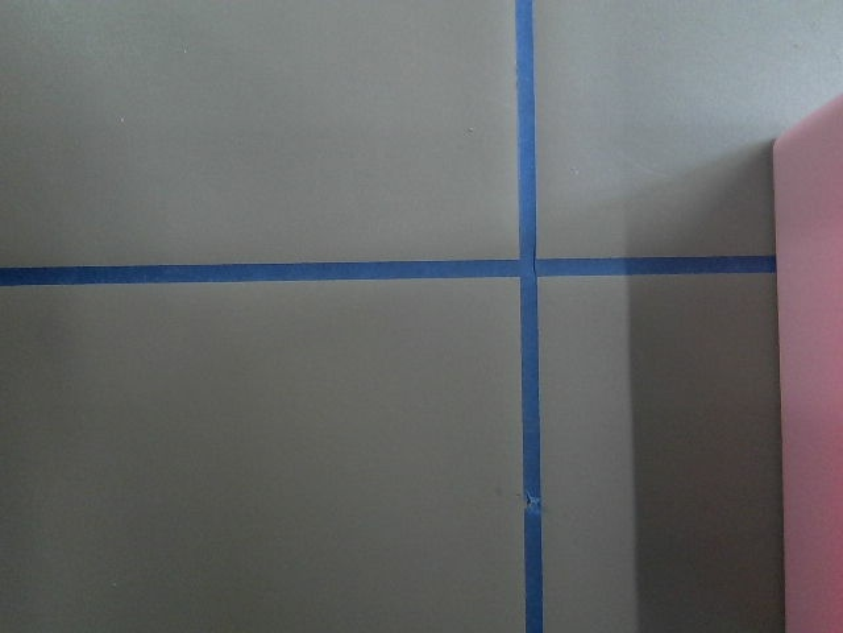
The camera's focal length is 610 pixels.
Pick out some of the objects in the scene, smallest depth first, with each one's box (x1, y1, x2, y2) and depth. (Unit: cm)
1. pink box: [773, 96, 843, 633], 31.6 cm
2. blue tape: [0, 260, 519, 286], 35.3 cm
3. blue tape: [516, 0, 543, 633], 35.4 cm
4. blue tape: [536, 256, 776, 277], 35.4 cm

